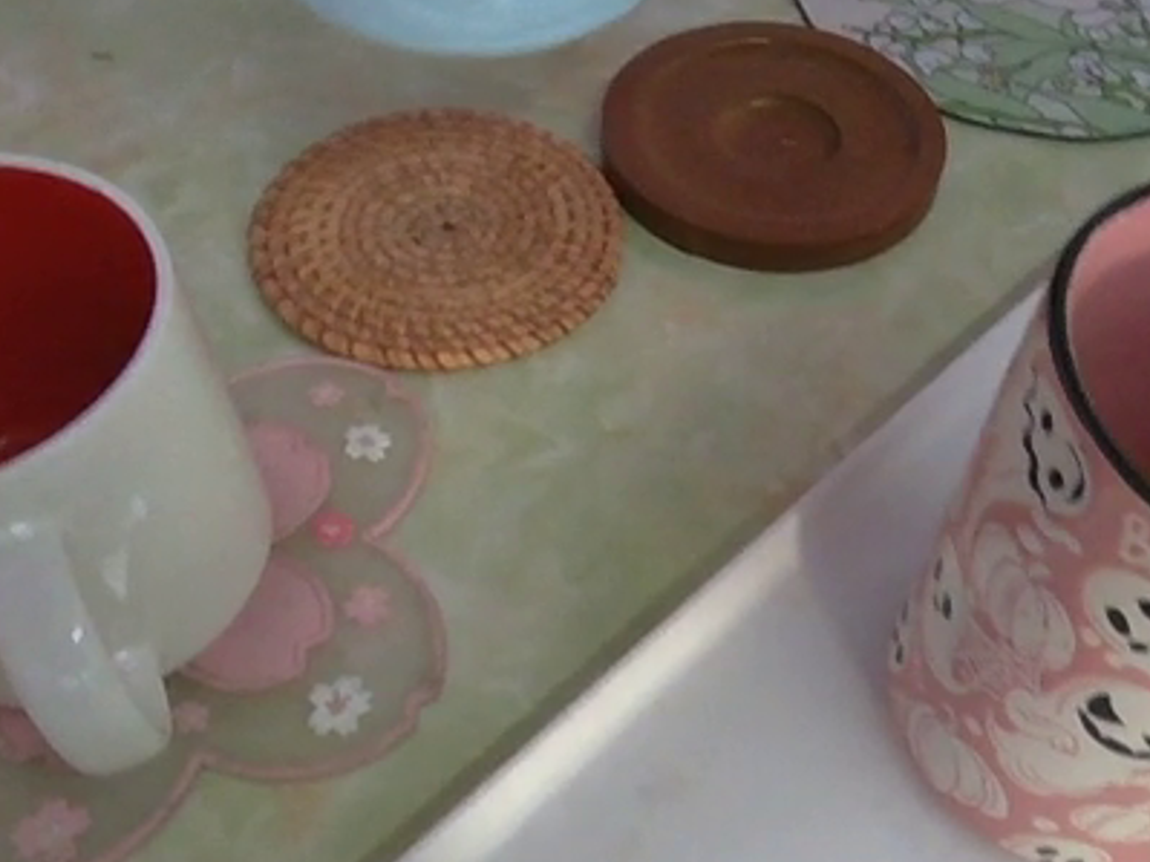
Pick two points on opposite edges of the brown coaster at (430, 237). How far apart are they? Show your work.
True size ≈ 10.6 cm
Opposite edges: (249, 240), (621, 240)
Size in the image = 621 - 249 = 372 px
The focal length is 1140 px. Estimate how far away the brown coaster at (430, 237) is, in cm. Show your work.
Depth = focal length · true size / size in the image = 1140 · 10.6 / 372 = 32.5 cm
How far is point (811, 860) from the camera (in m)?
0.24
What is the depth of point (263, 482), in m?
0.28
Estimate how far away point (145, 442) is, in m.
0.20
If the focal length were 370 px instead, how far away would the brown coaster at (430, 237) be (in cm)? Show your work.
Depth = focal length · true size / size in the image = 370 · 10.6 / 372 = 10.5 cm
